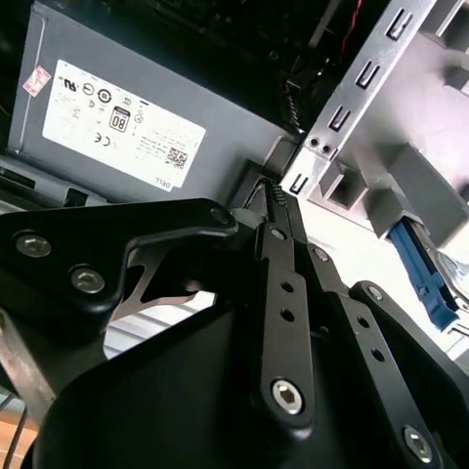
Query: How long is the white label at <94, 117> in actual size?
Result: 7.7 centimetres
